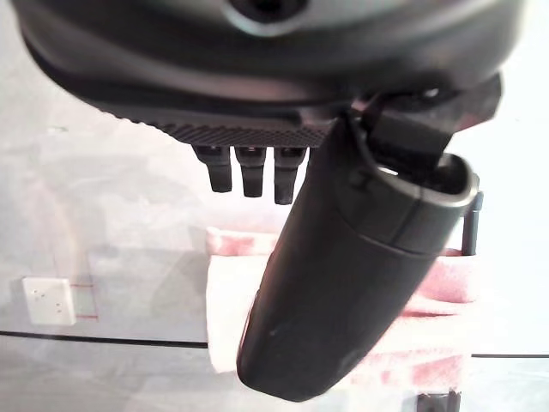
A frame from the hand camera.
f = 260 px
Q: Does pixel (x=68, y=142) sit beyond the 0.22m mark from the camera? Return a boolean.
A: true
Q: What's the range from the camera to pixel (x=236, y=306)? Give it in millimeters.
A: 311
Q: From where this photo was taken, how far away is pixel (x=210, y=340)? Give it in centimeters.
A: 30.9
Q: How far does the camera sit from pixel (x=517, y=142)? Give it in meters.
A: 0.357
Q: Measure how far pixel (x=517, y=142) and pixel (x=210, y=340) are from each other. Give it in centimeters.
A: 49.0
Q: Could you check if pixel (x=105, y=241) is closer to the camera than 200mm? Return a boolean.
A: false
